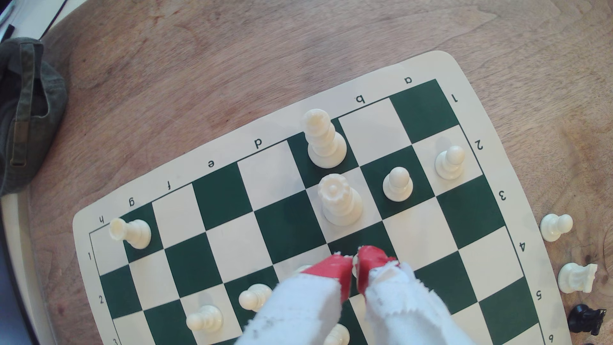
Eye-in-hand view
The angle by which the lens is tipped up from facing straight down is 18 deg.
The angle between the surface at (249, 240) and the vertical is 90 deg.
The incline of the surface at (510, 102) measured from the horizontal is 0 deg.
